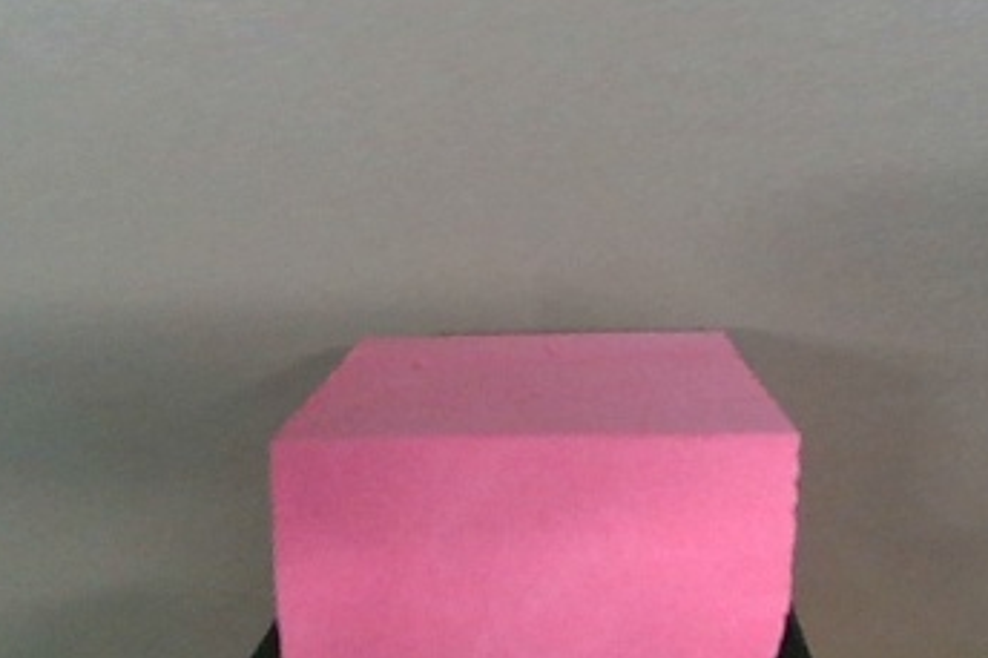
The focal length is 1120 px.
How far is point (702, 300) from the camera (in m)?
0.19
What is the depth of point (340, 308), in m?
0.20
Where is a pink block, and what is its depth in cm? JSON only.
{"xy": [532, 530], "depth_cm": 11.9}
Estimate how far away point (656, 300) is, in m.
0.20
